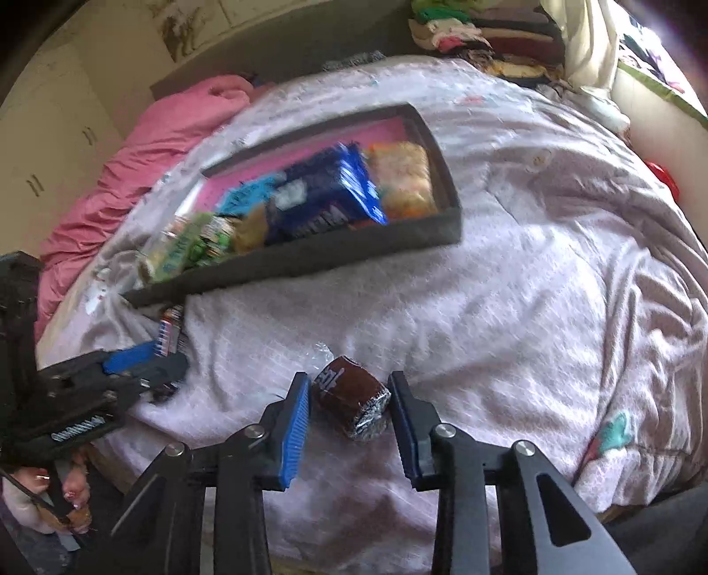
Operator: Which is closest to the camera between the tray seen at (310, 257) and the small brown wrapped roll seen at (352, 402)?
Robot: small brown wrapped roll
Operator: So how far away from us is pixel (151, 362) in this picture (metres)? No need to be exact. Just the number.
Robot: 0.14
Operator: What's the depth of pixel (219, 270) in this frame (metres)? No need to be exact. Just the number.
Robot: 0.17
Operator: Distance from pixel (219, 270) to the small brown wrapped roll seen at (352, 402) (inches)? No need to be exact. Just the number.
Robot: 5
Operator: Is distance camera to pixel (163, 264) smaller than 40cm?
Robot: yes
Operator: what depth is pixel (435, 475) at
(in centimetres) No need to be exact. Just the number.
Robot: 6
